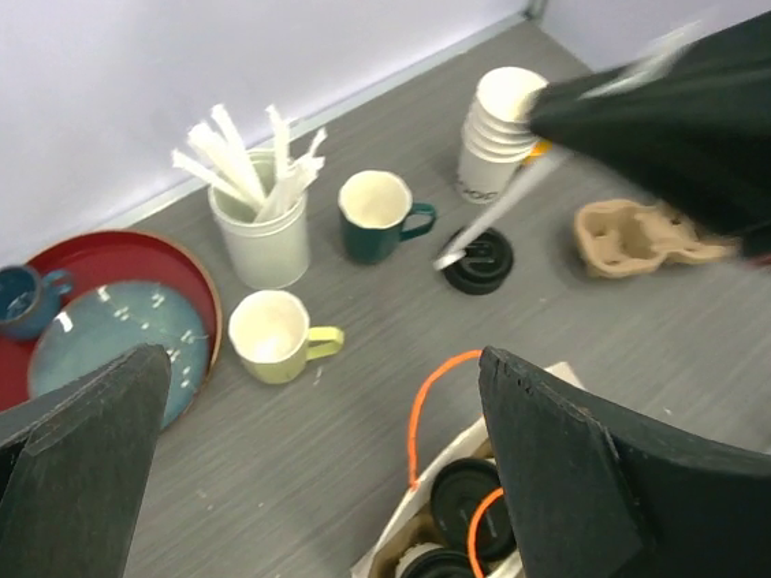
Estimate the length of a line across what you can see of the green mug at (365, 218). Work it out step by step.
Actual span: about 10.0 cm
Opposite edges: (340, 234), (410, 191)
Span in the image = sqrt((410 - 340)^2 + (234 - 191)^2) = 82 px
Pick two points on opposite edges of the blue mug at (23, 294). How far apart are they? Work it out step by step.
Actual span: about 8.9 cm
Opposite edges: (19, 340), (27, 266)
Span in the image = sqrt((27 - 19)^2 + (340 - 266)^2) = 74 px
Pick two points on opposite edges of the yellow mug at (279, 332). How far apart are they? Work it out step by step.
Actual span: about 8.3 cm
Opposite edges: (239, 357), (307, 315)
Span in the image = sqrt((307 - 239)^2 + (357 - 315)^2) = 80 px
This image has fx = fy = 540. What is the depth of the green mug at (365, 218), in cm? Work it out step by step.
Depth = focal length * actual span / span in the image = 540 * 10.0 / 82 = 65.9 cm
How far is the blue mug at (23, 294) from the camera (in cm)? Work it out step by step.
Depth = focal length * actual span / span in the image = 540 * 8.9 / 74 = 64.9 cm
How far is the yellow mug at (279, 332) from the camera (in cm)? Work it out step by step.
Depth = focal length * actual span / span in the image = 540 * 8.3 / 80 = 56.0 cm
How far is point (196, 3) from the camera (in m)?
0.602
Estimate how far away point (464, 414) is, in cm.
63.5
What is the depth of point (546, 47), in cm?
92.1
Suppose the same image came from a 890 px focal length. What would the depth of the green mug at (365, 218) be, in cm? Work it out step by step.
Depth = focal length * actual span / span in the image = 890 * 10.0 / 82 = 108.5 cm
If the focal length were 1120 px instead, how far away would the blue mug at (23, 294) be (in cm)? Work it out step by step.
Depth = focal length * actual span / span in the image = 1120 * 8.9 / 74 = 134.7 cm
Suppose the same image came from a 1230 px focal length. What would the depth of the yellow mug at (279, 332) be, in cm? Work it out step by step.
Depth = focal length * actual span / span in the image = 1230 * 8.3 / 80 = 127.6 cm
